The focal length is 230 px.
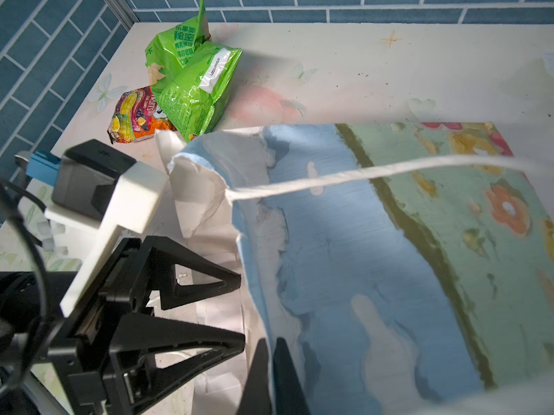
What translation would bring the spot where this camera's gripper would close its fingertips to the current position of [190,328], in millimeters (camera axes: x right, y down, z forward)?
(-52, 19, 53)

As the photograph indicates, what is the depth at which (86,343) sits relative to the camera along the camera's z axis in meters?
0.126

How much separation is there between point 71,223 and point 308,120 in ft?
1.094

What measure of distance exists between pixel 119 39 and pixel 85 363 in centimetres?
81.2

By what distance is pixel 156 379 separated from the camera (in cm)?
14.4

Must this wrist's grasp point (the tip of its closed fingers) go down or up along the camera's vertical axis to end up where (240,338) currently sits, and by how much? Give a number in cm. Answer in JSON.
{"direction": "down", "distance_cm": 3.2}

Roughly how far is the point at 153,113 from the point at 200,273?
1.112 feet

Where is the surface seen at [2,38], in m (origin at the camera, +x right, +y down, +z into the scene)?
(-0.561, -0.322, 0.462)

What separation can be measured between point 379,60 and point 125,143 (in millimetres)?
478

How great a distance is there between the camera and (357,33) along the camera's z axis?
1.399ft

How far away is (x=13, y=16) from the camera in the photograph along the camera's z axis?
0.469 metres

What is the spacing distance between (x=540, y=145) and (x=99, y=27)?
0.911m

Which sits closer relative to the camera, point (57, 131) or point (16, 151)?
point (16, 151)

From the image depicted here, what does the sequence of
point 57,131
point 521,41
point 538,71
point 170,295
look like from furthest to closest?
point 57,131, point 521,41, point 538,71, point 170,295

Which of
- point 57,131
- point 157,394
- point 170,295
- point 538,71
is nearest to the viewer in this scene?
point 157,394

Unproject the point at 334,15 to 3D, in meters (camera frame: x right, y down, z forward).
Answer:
(0.107, -0.337, 0.456)

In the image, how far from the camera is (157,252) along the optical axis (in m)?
0.173

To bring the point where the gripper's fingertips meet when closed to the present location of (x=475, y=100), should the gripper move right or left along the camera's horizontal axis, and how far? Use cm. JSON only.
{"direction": "right", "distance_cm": 27.2}

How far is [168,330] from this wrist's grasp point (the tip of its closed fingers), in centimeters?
8.0

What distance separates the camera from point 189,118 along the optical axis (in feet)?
1.220

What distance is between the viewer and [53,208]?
13.5 cm

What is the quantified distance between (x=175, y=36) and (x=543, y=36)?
0.538m

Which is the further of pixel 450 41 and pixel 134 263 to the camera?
pixel 450 41

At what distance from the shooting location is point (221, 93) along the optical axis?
36.3 cm

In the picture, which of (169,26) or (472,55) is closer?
(472,55)

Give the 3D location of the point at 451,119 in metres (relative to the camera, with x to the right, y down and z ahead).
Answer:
(0.234, -0.110, 0.330)

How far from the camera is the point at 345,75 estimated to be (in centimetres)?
40.1
